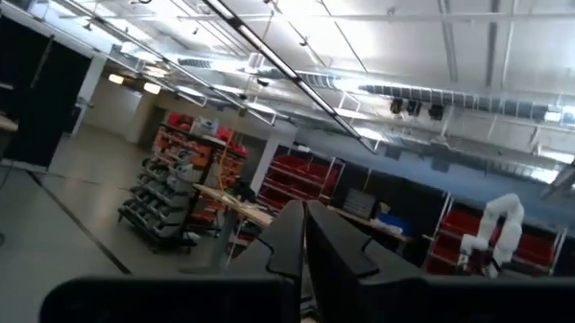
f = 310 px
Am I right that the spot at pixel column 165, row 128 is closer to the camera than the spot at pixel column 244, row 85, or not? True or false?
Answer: True.
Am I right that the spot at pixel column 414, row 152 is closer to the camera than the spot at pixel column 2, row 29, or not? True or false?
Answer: False.
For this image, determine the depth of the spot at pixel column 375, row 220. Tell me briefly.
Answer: About 429 centimeters from the camera.
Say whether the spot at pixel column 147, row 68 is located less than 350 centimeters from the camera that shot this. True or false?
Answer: False.
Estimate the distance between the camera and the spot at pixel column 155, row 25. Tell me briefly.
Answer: Around 453 centimeters.
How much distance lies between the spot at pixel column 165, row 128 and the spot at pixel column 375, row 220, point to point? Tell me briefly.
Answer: I get 299 centimeters.
